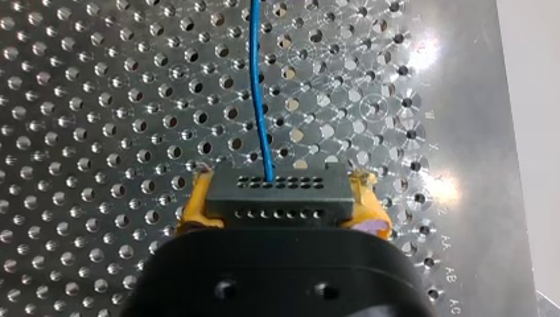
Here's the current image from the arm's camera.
The surface at (x=322, y=108) lies at roughly 0.25 m from the camera.
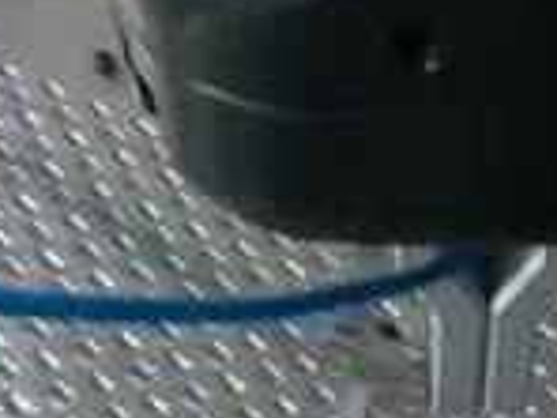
The surface at (x=65, y=186) lies at roughly 0.45 m from the camera.
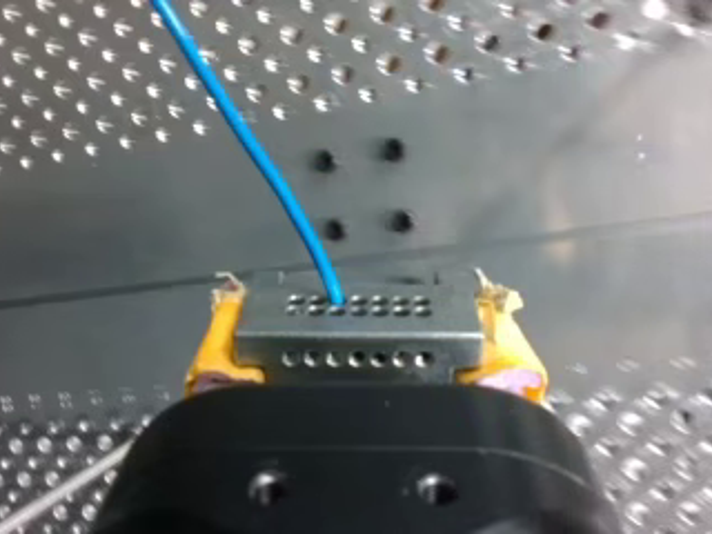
The surface at (x=370, y=170) lies at roughly 0.29 m from the camera.
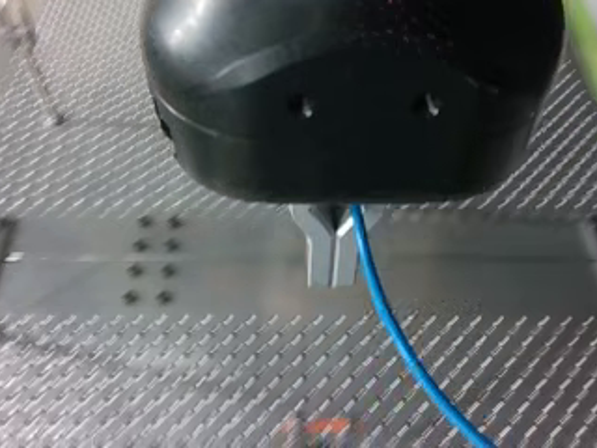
The surface at (x=280, y=346) lies at roughly 0.49 m from the camera.
